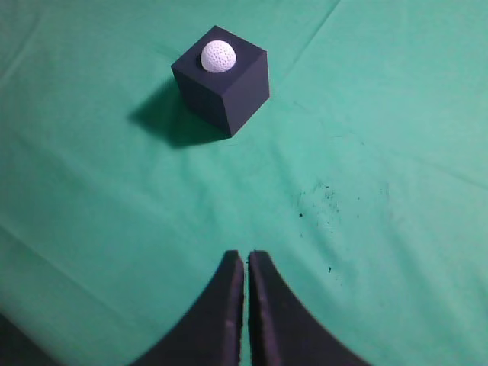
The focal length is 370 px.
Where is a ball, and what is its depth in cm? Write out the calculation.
Location: (219, 56)
Endpoints: (200, 56), (235, 56)
Size in pixels = 235 - 200 = 35 px
True size ~ 3.9 cm
Distance = focal length * true size / size in pixels = 370 * 3.9 / 35 = 41.2 cm
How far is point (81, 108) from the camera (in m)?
0.519
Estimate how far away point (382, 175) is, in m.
0.428
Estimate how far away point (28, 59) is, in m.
0.579
